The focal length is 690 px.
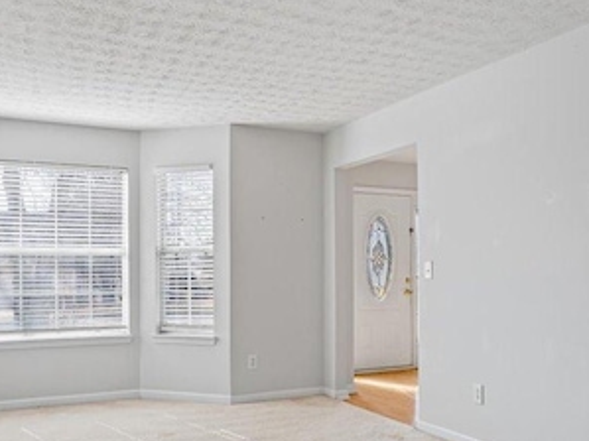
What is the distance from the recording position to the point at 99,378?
615cm

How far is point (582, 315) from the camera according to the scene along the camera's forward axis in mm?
3549

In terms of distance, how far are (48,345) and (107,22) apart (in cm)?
336

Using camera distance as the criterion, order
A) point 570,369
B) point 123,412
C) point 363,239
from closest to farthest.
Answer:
point 570,369 → point 123,412 → point 363,239

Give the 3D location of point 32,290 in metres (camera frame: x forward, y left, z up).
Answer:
(6.01, 2.26, -0.61)

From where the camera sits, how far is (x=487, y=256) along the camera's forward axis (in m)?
4.29

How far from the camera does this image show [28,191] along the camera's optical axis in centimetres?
605

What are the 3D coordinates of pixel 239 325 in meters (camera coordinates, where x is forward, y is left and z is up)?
(6.01, 0.48, -0.93)

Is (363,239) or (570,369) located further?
(363,239)

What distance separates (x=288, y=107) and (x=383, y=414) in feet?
8.45

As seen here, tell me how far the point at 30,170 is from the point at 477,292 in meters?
3.94

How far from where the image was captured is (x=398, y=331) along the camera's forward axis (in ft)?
26.4

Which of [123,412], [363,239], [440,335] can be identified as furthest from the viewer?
[363,239]

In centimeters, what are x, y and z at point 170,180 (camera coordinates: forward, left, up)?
(635, 112, 36)

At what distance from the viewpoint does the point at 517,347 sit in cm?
400

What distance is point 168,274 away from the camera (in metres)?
6.28

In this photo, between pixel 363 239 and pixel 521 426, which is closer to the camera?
pixel 521 426

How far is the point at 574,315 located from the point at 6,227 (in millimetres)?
4607

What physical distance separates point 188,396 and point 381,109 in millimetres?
3009

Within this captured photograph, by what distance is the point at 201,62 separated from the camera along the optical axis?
4.26 meters

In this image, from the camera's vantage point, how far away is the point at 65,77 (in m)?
4.61

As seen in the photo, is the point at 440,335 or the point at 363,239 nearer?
the point at 440,335

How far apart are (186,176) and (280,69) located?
2137mm
